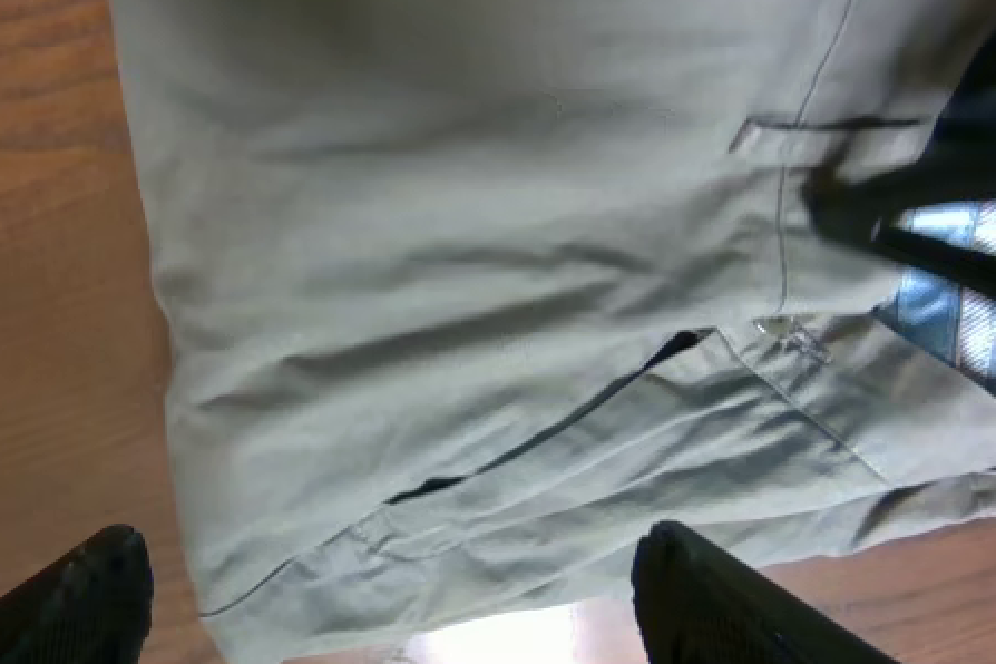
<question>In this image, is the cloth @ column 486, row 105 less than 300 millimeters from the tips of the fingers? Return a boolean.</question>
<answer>True</answer>
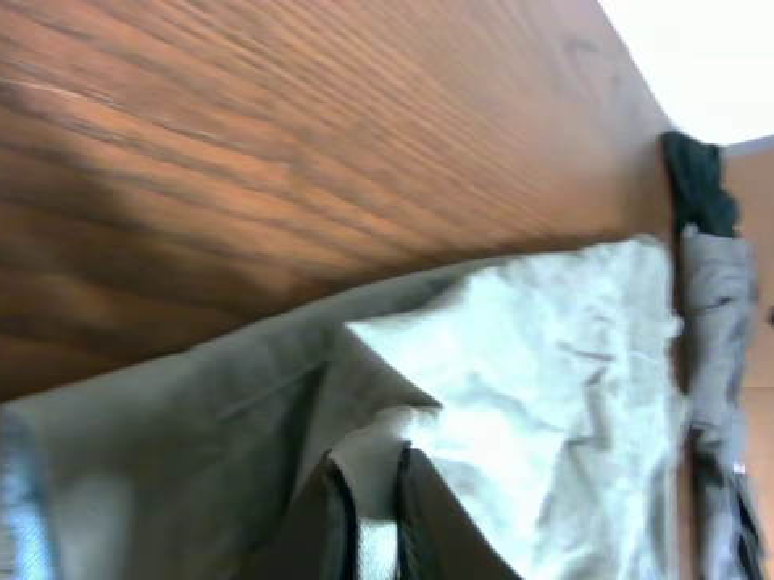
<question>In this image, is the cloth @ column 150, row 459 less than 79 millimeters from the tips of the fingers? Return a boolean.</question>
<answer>True</answer>
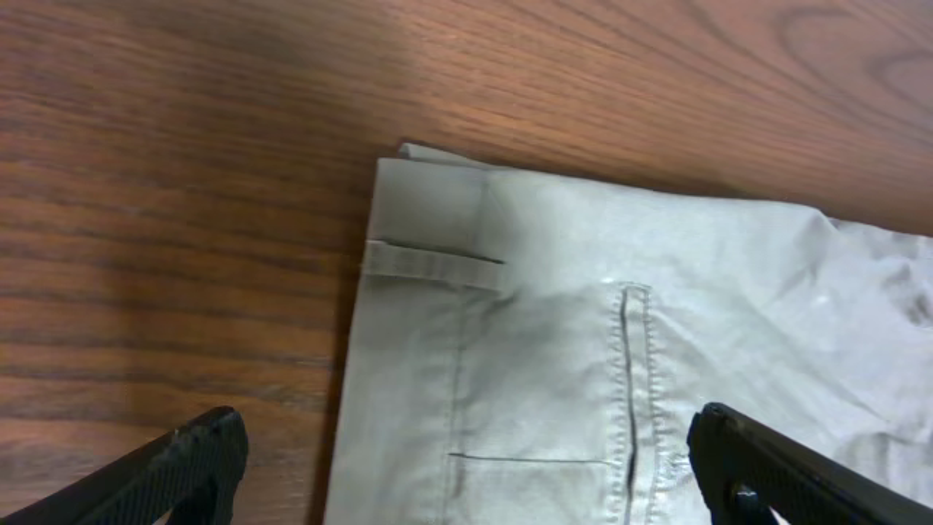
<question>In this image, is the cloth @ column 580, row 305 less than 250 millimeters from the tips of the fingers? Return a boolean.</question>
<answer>True</answer>
